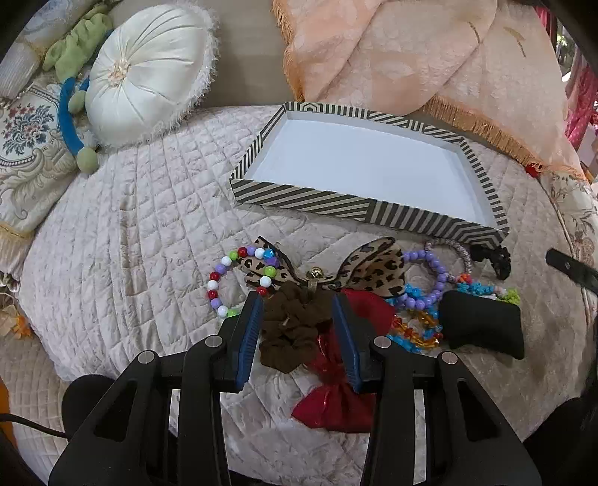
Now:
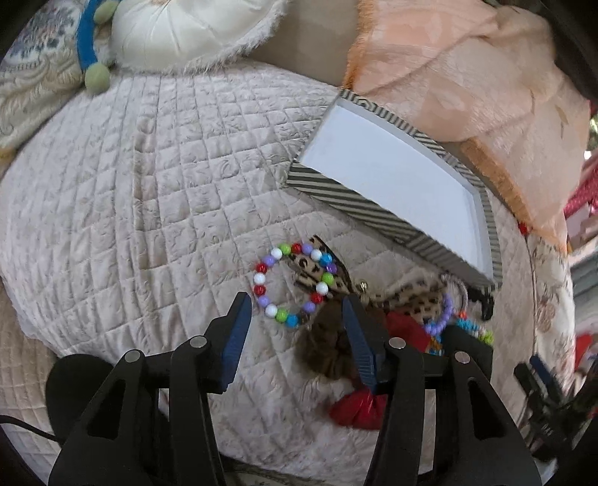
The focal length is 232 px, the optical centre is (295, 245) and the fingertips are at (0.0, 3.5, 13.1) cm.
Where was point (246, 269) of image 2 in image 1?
[204, 280]
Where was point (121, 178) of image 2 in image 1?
[112, 233]
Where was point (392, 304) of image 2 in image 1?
[344, 281]
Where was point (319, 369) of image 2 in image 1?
[267, 362]
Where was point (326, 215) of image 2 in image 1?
[277, 217]
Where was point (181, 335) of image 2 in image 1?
[156, 344]
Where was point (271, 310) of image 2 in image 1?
[221, 310]
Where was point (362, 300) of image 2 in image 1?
[310, 285]
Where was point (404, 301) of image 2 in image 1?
[355, 274]
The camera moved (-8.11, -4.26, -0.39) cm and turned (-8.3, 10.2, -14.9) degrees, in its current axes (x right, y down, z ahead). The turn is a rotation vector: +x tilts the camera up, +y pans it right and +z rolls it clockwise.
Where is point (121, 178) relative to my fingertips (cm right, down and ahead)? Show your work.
In image 1: (112, 233)
Lens distortion: too large to triangulate
Estimated depth ≈ 18.8 cm
Right of the camera ≈ -18.6 cm
Down from the camera ≈ -7.1 cm
From the fingertips = (right, down, depth) - fingertips = (-18.6, -7.1, 18.8) - (0.0, 3.5, 13.1) = (-18.6, -10.6, 5.7) cm
Would closing now pinch that exact spot? no
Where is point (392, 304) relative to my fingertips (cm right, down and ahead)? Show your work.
In image 1: (344, 281)
Lens distortion: too large to triangulate
Estimated depth ≈ 17.7 cm
Right of the camera ≈ 8.1 cm
Down from the camera ≈ 4.9 cm
From the fingertips = (right, down, depth) - fingertips = (8.1, 4.9, 17.7) - (0.0, 3.5, 13.1) = (8.1, 1.4, 4.6) cm
Would closing now pinch that exact spot? no
